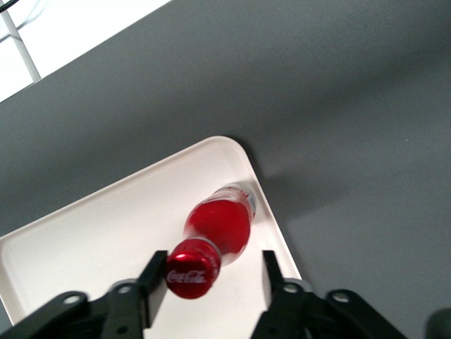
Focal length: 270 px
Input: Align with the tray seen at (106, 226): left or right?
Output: left
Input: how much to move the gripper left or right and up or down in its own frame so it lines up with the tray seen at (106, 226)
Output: 5.7 inches to the left, then 1.6 inches down
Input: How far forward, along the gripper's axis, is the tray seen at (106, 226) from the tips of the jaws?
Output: 7.0 inches
